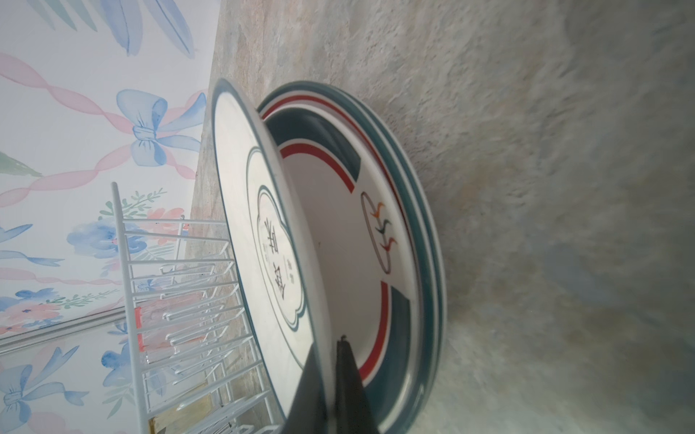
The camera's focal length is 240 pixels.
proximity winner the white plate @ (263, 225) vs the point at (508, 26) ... The point at (508, 26)
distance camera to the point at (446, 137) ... 10.1 centimeters
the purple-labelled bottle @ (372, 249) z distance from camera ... No purple-labelled bottle in view
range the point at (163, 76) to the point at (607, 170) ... 46.0 centimeters
